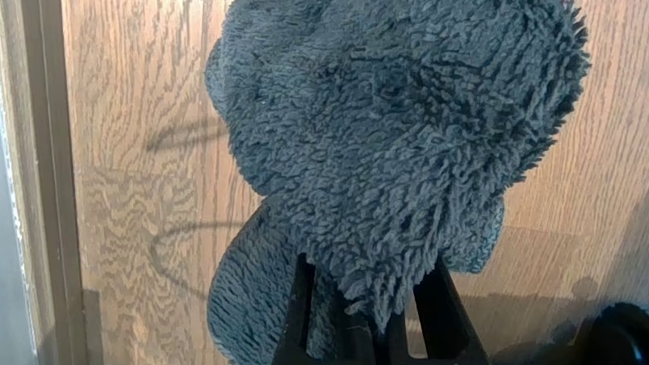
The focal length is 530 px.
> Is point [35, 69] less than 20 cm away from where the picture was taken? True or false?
false
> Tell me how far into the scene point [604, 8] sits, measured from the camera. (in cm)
45.5 cm
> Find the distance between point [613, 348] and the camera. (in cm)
50.8 cm
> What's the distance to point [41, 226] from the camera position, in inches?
18.3 in
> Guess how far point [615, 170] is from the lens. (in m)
0.510 m
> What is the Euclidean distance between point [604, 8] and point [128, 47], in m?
0.408 m
